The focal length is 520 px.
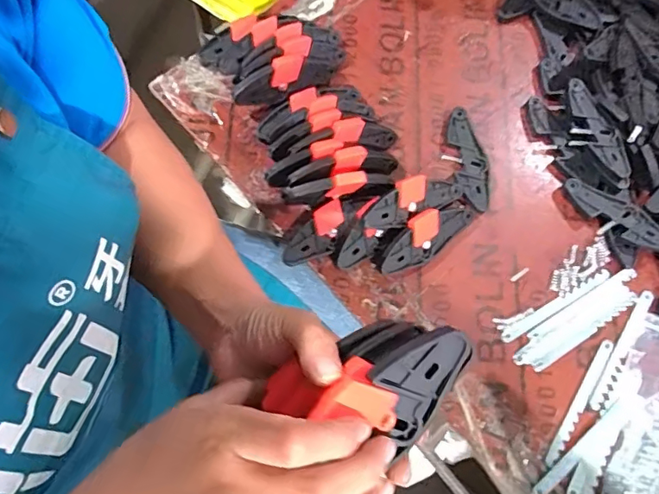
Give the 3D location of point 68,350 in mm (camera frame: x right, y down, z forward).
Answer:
(-137, 54, 269)

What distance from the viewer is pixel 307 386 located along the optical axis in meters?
0.28

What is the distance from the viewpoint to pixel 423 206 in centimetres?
57.9

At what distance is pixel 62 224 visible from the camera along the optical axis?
0.823 feet

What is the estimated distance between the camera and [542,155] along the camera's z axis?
642 mm

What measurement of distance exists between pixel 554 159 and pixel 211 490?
1.857ft

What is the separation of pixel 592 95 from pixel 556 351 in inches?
12.43

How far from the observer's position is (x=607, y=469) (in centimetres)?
53.5

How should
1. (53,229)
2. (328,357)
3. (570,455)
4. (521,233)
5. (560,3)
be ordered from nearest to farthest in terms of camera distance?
(53,229) → (328,357) → (570,455) → (521,233) → (560,3)

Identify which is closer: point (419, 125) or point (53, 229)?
point (53, 229)

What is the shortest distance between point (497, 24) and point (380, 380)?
597mm

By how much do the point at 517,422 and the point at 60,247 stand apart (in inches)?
18.72

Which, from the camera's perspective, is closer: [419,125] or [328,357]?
[328,357]

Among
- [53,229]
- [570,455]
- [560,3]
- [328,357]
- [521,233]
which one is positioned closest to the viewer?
[53,229]

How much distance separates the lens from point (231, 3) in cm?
90.6

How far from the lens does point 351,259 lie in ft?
1.81

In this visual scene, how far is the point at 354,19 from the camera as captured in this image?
67.2cm

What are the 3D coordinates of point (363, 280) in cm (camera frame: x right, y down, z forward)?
(3.7, 3.7, 57.0)

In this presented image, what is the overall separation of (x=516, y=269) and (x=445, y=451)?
0.65 metres

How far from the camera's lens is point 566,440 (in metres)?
0.54

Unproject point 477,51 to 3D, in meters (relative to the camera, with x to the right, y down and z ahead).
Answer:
(0.193, -0.256, 0.682)

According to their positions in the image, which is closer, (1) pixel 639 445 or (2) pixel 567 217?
(1) pixel 639 445

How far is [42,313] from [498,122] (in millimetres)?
561
